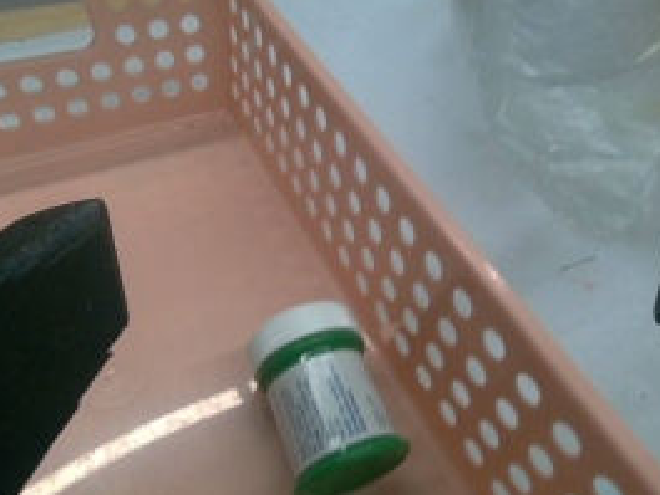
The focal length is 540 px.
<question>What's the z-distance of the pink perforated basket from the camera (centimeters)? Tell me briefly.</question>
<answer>About 17 centimeters from the camera.</answer>
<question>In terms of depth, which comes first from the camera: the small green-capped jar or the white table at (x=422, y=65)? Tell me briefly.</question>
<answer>The small green-capped jar, I think.</answer>
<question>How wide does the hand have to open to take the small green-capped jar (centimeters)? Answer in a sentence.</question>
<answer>I'd put it at 3 centimeters.</answer>
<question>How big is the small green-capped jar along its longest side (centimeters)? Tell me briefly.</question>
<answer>Looks like 6 centimeters.</answer>
